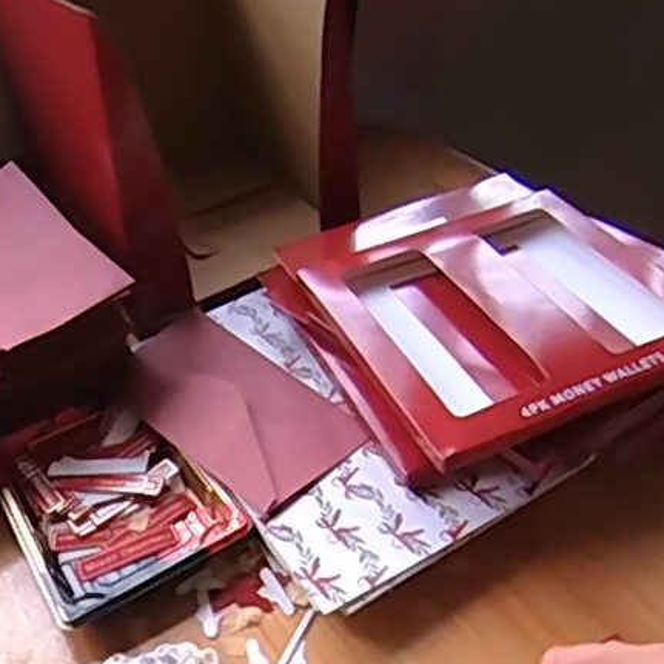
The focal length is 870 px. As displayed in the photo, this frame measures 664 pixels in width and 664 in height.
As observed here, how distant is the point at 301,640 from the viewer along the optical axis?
441 mm

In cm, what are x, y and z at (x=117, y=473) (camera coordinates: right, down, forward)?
(-13.1, 8.7, 52.5)

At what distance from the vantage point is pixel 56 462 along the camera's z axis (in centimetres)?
53.8

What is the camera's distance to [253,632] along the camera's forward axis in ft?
1.469

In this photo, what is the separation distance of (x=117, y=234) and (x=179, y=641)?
11.58 inches

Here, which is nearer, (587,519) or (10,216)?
(587,519)

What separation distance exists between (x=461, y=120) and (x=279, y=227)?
3.228 feet

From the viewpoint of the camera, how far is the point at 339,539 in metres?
0.461

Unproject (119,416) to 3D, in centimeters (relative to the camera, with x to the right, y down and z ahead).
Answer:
(-13.9, 5.5, 55.9)

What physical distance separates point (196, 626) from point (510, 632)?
0.162 metres

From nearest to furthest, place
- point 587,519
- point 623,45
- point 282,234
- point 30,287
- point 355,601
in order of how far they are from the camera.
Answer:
point 355,601, point 587,519, point 30,287, point 282,234, point 623,45

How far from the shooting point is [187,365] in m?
0.577

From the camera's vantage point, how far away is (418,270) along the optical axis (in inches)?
22.47

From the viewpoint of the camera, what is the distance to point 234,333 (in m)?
0.605

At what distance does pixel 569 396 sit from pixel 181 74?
51.0cm

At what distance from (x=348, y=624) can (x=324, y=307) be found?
0.637ft

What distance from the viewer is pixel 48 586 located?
0.457m

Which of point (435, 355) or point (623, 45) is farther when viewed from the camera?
point (623, 45)

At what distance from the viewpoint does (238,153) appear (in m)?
0.850

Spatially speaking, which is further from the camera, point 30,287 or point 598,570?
point 30,287

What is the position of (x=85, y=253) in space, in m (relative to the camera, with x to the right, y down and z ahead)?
(-0.164, -0.052, 0.570)

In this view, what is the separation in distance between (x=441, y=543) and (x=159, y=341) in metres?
0.256

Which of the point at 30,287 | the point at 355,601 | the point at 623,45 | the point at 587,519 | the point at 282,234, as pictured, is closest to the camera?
the point at 355,601
